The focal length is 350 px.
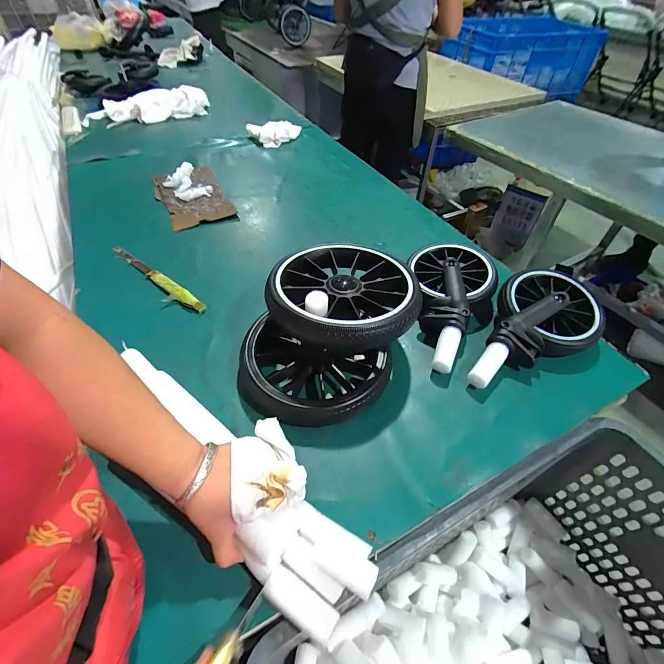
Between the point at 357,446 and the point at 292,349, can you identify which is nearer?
the point at 357,446

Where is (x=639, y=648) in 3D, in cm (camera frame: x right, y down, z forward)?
(52.1, 53.6, 59.2)

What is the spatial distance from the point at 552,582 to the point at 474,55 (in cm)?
268.5

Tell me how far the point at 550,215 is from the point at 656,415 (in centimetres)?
89.0

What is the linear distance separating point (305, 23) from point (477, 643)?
8.949 ft

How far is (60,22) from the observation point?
1535mm

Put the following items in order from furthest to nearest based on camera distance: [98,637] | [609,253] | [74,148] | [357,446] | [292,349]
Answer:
[609,253] → [74,148] → [292,349] → [357,446] → [98,637]

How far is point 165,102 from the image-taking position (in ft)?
3.79

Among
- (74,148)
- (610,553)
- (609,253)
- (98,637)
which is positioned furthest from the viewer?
(609,253)

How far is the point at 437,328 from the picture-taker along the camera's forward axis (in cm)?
58.0

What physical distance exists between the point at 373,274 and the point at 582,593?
67.7 centimetres

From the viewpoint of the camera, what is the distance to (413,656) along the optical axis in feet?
1.63

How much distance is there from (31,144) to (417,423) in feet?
5.65

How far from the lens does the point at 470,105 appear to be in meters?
1.55

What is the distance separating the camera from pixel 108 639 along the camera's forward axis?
0.29 m

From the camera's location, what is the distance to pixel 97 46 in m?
1.56

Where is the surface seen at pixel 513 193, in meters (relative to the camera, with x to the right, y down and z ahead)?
(0.914, -0.698, 1.765)

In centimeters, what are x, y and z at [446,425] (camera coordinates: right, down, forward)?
(16.4, 13.4, 50.1)

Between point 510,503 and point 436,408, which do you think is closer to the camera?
point 436,408

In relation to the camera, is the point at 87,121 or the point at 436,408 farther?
the point at 87,121

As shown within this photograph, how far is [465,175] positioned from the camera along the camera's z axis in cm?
209.4

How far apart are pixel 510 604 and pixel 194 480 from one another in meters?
0.61

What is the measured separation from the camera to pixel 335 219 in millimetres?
832
